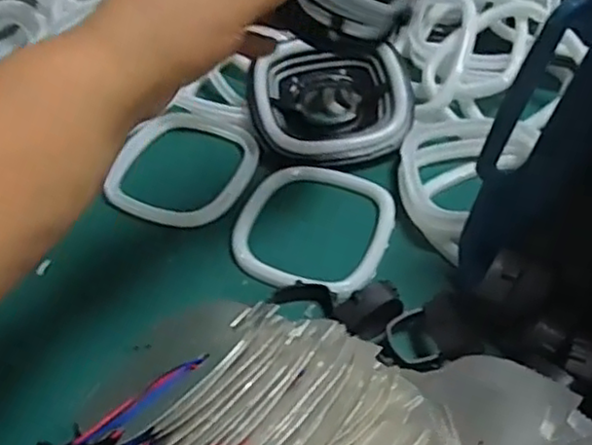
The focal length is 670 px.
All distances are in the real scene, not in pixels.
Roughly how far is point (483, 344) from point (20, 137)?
0.310 metres

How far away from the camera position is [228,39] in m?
0.331

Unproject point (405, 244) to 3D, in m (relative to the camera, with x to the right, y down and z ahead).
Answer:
(0.086, 0.019, 0.544)

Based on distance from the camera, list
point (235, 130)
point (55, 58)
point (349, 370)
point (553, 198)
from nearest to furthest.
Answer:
point (55, 58), point (349, 370), point (553, 198), point (235, 130)

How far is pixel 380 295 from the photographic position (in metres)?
0.454

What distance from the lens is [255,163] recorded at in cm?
59.0

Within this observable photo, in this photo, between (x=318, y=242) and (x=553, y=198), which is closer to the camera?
(x=553, y=198)

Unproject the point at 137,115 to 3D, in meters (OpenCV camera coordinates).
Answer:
(-0.080, -0.053, 0.334)

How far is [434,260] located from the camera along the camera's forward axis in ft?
1.761

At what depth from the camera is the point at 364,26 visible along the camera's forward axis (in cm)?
42.9

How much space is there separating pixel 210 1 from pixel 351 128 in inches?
12.34

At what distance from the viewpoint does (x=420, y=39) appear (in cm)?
69.8

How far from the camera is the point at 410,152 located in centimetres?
58.0

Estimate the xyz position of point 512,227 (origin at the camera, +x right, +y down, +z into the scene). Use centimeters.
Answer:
(14.1, 0.4, 45.8)

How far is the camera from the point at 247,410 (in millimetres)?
345

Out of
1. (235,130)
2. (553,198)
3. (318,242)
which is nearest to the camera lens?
(553,198)

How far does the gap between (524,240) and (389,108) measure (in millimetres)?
207

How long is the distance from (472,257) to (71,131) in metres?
0.296

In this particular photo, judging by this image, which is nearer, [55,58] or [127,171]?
[55,58]

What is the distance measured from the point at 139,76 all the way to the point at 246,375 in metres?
0.165

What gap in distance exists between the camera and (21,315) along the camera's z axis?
18.88 inches

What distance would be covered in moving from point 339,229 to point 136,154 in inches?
7.77

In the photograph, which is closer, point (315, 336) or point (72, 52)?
point (72, 52)
